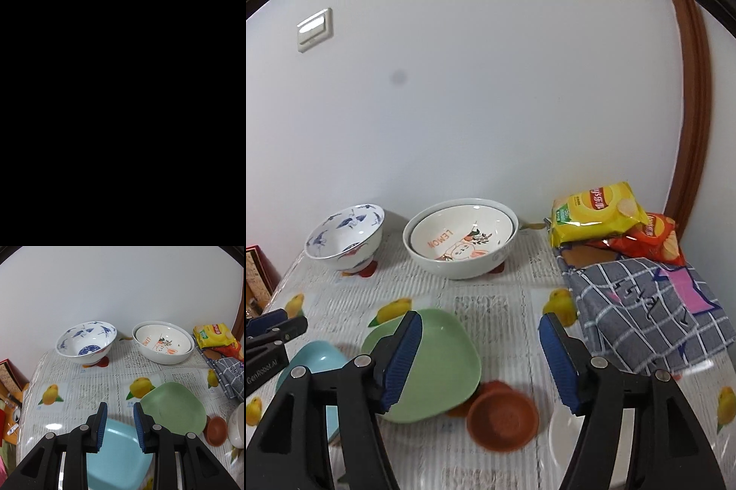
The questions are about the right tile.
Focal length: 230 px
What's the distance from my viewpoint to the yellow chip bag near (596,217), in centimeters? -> I'd estimate 37.3 centimeters.
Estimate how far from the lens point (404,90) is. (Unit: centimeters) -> That's 34.0 centimeters.
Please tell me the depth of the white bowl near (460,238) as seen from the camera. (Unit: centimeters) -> Close to 45.4 centimeters.
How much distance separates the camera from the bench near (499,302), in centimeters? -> Somewhere near 33.9 centimeters.
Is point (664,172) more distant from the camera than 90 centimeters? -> No.
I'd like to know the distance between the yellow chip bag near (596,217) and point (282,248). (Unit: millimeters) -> Around 857 millimeters.
